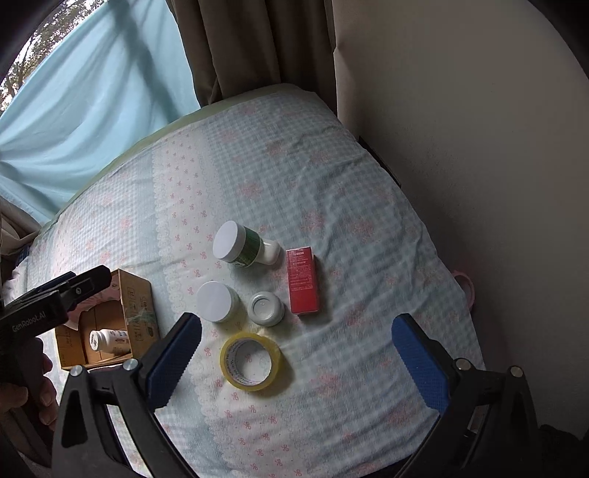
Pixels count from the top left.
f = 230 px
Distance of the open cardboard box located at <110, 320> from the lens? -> I'd estimate 0.379 m.
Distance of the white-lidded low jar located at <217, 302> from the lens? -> I'd estimate 0.346 m.
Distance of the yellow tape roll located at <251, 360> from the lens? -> I'd estimate 0.343 m.
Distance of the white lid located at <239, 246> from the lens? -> I'd estimate 0.348 m.
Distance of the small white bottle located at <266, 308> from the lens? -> I'd estimate 0.332 m.
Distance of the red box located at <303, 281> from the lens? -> I'd estimate 0.342 m.
